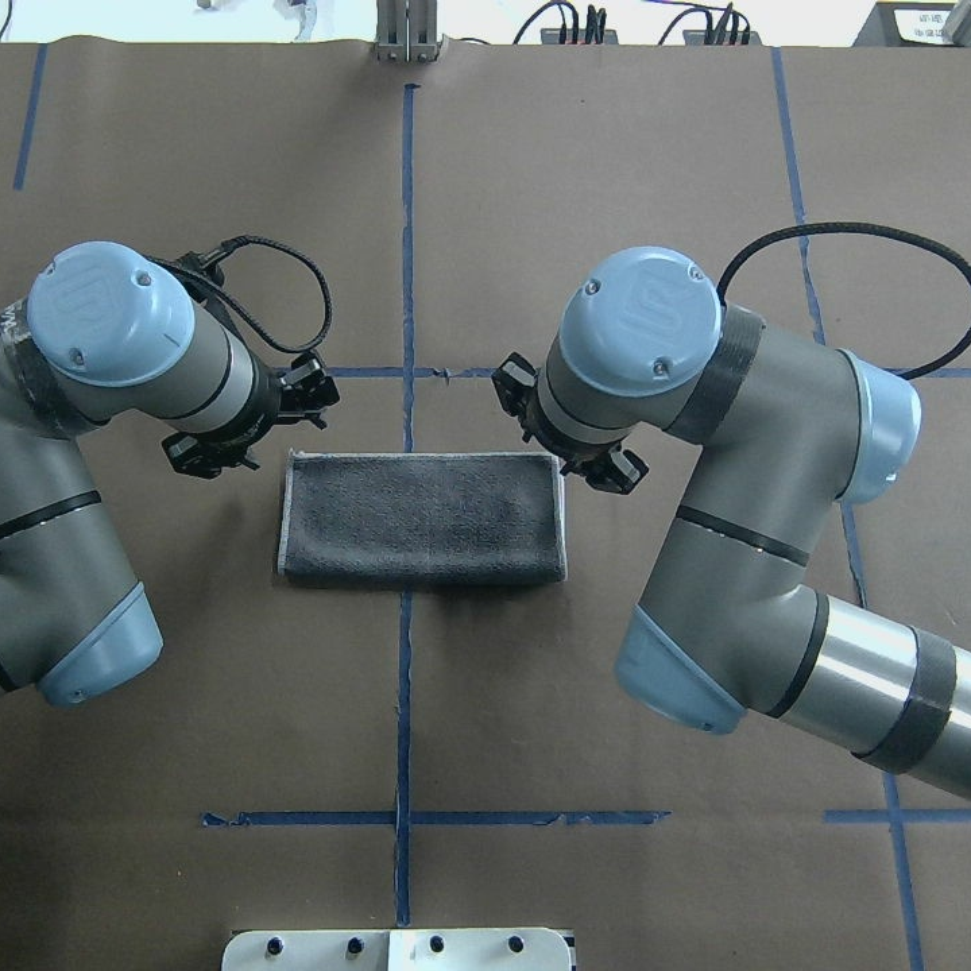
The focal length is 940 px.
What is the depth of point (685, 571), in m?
0.510
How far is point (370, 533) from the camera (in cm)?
83.1
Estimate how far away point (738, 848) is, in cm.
75.0
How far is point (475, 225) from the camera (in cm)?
95.6
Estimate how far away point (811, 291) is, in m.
0.934
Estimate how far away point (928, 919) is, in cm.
73.4
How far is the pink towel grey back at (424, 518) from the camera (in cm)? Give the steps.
Actual span ≈ 11.9 cm
Edge pixels: (422, 584), (425, 453)
Span in pixels = √((425 − 422)² + (584 − 453)²) = 131 px
Depth = focal length × actual span / span in pixels = 940 × 11.9 / 131 = 85.4 cm
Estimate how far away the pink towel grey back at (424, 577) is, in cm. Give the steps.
Actual span ≈ 24.8 cm
Edge pixels: (282, 573), (567, 581)
Span in pixels = √((567 − 282)² + (581 − 573)²) = 285 px
Depth = focal length × actual span / span in pixels = 940 × 24.8 / 285 = 81.8 cm
